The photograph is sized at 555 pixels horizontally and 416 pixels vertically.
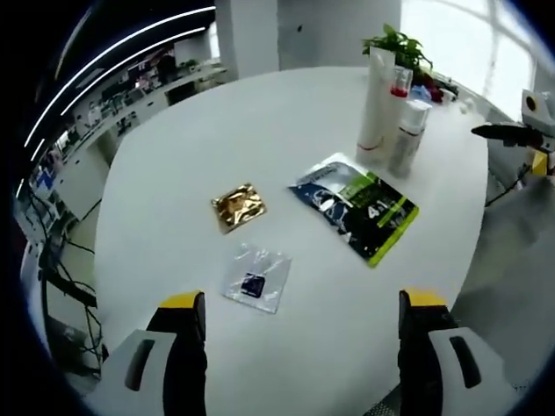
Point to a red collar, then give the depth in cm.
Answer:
(398, 92), 18.8 cm

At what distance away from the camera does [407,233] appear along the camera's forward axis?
0.614 ft

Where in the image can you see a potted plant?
(397, 46)

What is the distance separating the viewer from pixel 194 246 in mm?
213

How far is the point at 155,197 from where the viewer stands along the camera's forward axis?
283 millimetres

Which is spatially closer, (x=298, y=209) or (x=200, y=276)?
(x=200, y=276)

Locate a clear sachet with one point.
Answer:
[255, 282]

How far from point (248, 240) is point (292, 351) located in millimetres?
129

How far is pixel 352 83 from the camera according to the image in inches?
25.79

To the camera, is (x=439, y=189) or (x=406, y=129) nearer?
(x=406, y=129)

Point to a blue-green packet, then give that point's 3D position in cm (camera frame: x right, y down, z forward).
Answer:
[358, 204], at (10.1, -0.4, 21.7)

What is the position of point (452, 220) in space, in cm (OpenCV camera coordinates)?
(25.8, 1.6, 18.3)

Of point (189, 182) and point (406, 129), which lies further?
point (189, 182)

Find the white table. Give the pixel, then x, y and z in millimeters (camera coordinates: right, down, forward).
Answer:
(173,157), at (-238, -114, 363)

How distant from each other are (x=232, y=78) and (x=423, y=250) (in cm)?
297.2

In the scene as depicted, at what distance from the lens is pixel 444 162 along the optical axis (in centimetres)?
26.6

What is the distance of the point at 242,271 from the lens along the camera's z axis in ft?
0.61

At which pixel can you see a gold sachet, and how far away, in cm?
(238,206), 24.5 cm

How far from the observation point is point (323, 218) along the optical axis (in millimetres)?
217

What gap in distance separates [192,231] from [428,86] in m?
1.15

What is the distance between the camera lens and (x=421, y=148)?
299 millimetres

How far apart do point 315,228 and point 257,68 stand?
9.389ft

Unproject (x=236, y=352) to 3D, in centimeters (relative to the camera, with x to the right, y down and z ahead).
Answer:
(-4.3, 13.4, 13.3)
